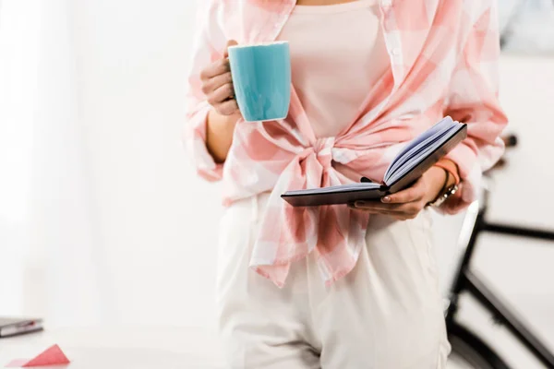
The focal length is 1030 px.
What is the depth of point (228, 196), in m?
1.608
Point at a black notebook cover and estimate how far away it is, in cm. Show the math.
Pixel: (384, 187)
Edges: (294, 206), (465, 136)
Size in the image = √((465 − 294)² + (206 − 136)²) = 185 px
Actual size ≈ 24.4 cm
Depth = focal length × actual size ÷ size in the image = 1030 × 24.4 ÷ 185 = 135.8 cm
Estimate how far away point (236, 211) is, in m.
1.605
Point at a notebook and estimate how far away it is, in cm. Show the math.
Pixel: (393, 173)
Edges: (292, 205), (465, 133)
Size in the image = √((465 − 292)² + (205 − 133)²) = 187 px
Actual size ≈ 24.5 cm
Depth = focal length × actual size ÷ size in the image = 1030 × 24.5 ÷ 187 = 134.9 cm
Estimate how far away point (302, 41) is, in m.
1.518
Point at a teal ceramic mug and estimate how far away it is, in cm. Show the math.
Pixel: (261, 80)
Edges: (258, 44), (266, 120)
Size in the image = √((266 − 258)² + (120 − 44)²) = 76 px
Actual size ≈ 10.6 cm
Depth = focal length × actual size ÷ size in the image = 1030 × 10.6 ÷ 76 = 143.7 cm
